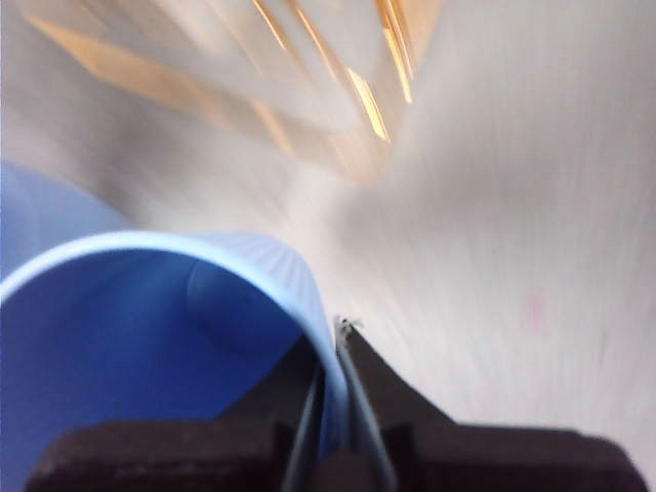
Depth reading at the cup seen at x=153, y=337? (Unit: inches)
7.1
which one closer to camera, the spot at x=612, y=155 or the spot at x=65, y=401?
spot at x=65, y=401
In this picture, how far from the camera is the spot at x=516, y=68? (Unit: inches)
11.0
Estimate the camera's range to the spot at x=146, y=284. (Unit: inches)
7.0
